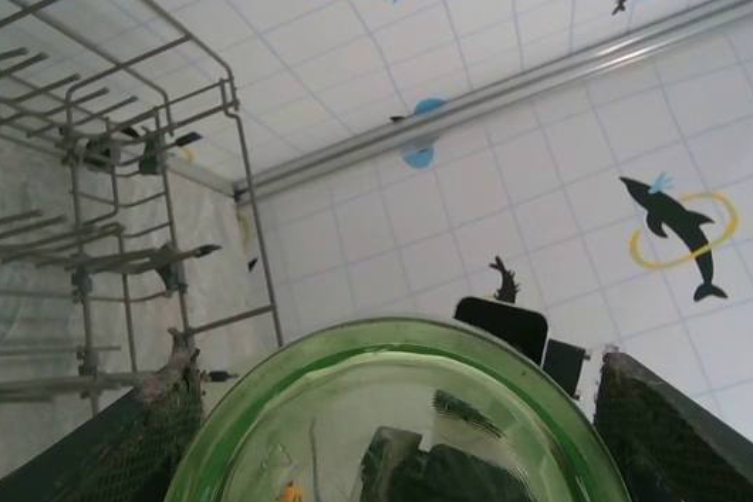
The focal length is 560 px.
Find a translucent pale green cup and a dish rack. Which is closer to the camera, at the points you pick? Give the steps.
Translucent pale green cup: pixel (300, 421), depth ~ 8.8 cm
Dish rack: pixel (78, 118), depth ~ 50.1 cm
Depths: 8.8 < 50.1
Closer: translucent pale green cup
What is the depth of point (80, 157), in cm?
46.7
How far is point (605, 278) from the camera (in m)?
0.72
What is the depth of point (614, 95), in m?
0.76
